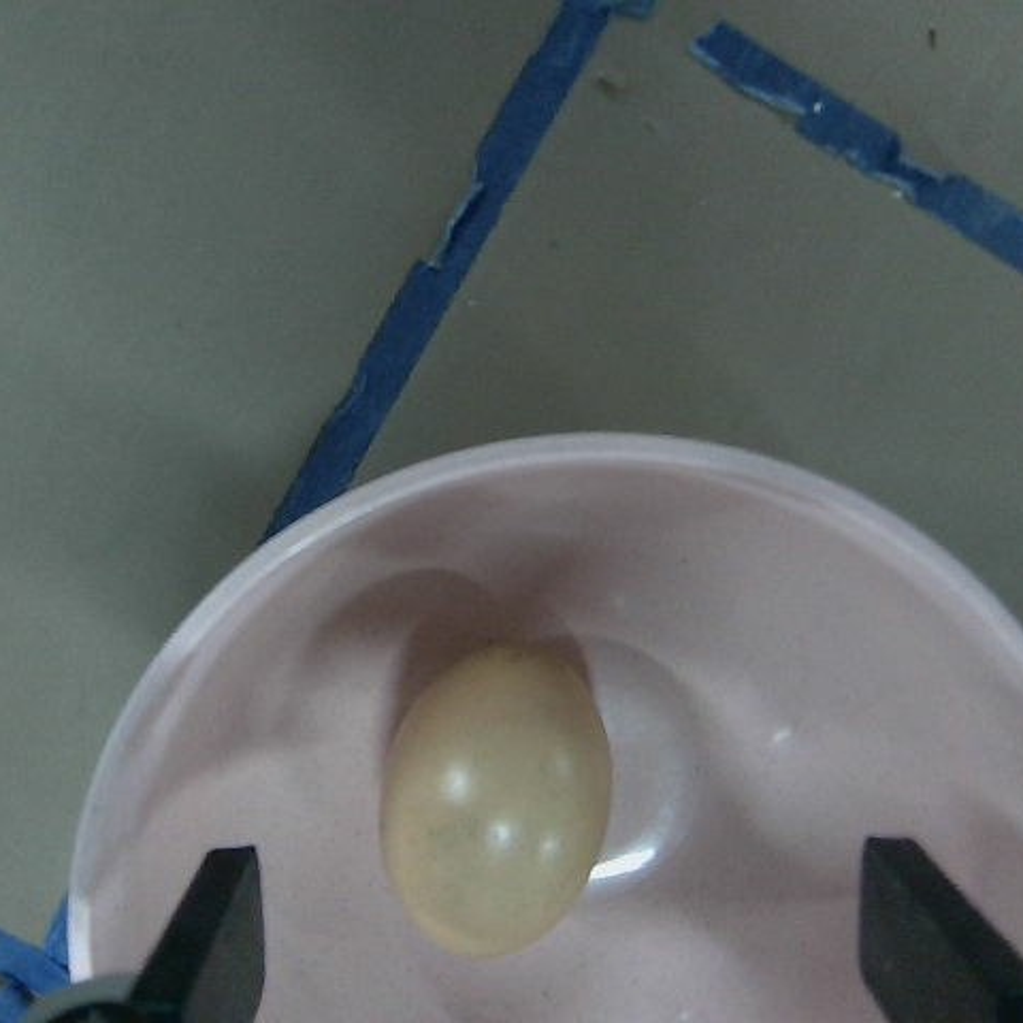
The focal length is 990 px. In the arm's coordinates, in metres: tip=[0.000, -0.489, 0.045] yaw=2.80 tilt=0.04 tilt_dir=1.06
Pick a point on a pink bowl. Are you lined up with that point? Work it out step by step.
Pink bowl: pixel (808, 680)
Where the gripper would land: (548, 837)
Gap right in the picture ~ 0.050 m
Gap up in the picture ~ 0.022 m
Picture right, in the arm's axes = (cos(yaw), sin(yaw)) = (cos(2.80), sin(2.80)) = (-0.942, 0.335)
Picture up, in the arm's axes = (-sin(yaw), cos(yaw)) = (-0.335, -0.942)
Move = gap right * picture right + gap up * picture up = 0.050 * (-0.942, 0.335) + 0.022 * (-0.335, -0.942) = (-0.054, -0.004) m
Goal = tip + move = (0.000, -0.489) + (-0.054, -0.004) = (-0.054, -0.493) m
Distance to move = sqrt((-0.054)**2 + (-0.004)**2) = 0.054 m
Lined up (within 0.02 m)? 0.054 >= 0.02, so no
